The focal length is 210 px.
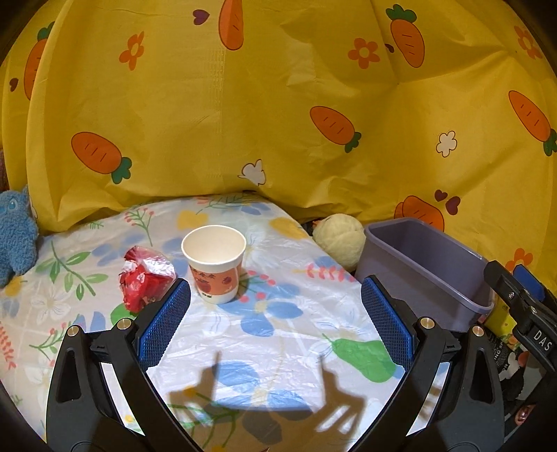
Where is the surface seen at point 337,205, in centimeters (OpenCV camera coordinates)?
(17.5, -4.5, 58.2)

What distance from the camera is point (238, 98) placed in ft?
1.01

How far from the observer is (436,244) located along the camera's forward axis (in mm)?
352

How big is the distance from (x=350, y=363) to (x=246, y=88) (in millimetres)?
427

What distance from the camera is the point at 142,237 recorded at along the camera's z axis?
328 millimetres

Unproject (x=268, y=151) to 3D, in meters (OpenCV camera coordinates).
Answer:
(-0.014, -0.145, 0.424)

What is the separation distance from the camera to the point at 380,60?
361 millimetres

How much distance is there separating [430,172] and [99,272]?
71.0cm

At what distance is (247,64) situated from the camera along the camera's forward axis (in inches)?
11.72

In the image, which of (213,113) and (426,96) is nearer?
(213,113)

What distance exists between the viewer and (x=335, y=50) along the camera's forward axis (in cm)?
36.0

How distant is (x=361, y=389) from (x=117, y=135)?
0.56 m

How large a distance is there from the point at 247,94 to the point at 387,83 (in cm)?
39.2

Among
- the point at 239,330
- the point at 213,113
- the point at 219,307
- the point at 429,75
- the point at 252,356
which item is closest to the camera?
the point at 252,356

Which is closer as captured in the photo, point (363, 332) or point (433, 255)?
point (363, 332)

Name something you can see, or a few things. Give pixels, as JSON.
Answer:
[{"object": "paper cup", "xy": [214, 262]}]

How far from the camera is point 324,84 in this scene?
1.365 ft

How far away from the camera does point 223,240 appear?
241mm
